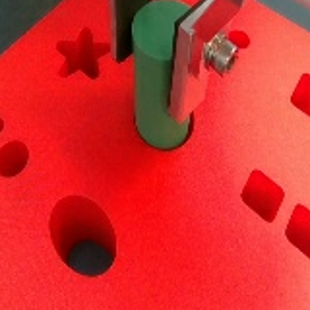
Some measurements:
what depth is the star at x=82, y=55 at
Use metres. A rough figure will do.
0.21 m
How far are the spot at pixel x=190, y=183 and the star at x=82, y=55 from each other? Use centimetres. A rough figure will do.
11 cm
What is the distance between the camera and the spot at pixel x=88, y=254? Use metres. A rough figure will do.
0.19 m
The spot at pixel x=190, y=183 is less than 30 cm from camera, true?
yes
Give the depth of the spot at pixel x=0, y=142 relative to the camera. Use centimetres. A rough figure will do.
17 cm
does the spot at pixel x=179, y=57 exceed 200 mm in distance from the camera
no
